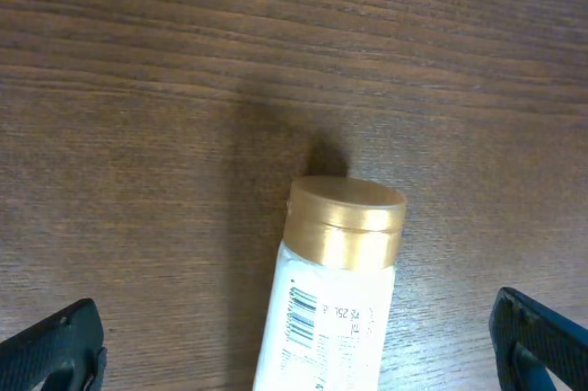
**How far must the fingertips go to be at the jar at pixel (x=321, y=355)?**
6.4 centimetres

